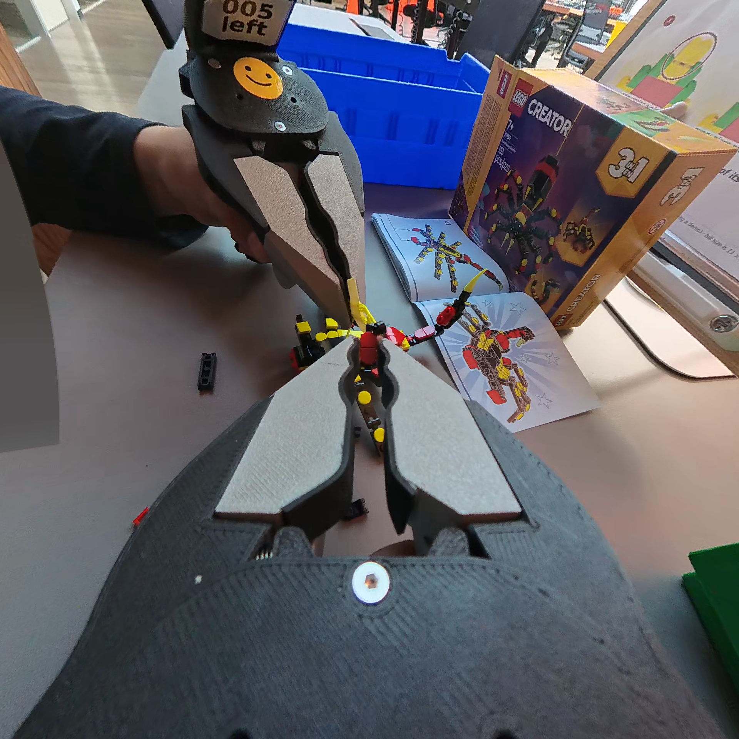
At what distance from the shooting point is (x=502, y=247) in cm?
29.9

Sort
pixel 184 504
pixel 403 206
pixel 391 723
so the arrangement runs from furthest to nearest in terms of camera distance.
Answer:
pixel 403 206, pixel 184 504, pixel 391 723

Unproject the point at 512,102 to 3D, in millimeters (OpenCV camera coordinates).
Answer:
(117, -220, 255)

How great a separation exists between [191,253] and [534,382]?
309mm

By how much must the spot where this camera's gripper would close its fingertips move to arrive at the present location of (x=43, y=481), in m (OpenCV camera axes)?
(-0.166, 0.071, 0.005)

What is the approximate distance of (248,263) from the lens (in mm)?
279

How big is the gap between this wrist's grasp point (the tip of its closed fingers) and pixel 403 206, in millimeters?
295

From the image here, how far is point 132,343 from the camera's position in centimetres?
21.3

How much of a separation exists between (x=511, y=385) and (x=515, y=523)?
188 millimetres

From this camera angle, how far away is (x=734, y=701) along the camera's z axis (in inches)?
5.65

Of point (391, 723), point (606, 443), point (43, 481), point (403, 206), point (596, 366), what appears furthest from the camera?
point (403, 206)

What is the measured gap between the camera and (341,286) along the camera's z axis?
0.553 ft

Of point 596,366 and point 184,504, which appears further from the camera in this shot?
point 596,366

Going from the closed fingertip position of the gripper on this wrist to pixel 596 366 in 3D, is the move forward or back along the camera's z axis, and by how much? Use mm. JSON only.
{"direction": "forward", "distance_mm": 108}

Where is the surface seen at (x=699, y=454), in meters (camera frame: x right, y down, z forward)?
(0.236, 0.061, 0.222)

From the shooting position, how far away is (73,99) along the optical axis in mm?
2263

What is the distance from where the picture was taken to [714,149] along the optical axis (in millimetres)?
168

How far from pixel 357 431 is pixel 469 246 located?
0.813ft

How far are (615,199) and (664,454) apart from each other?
0.176 metres

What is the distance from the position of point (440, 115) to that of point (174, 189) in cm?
28.8

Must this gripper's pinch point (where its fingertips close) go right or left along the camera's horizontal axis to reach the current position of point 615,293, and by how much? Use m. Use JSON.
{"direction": "right", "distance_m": 0.257}

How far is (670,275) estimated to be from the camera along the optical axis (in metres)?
0.217

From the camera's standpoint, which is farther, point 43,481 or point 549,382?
point 549,382

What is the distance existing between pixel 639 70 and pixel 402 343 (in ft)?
1.042

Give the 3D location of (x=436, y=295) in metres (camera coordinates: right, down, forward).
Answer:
(0.060, -0.067, 0.280)

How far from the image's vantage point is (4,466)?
0.160 meters

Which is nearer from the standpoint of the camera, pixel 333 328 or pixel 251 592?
pixel 251 592
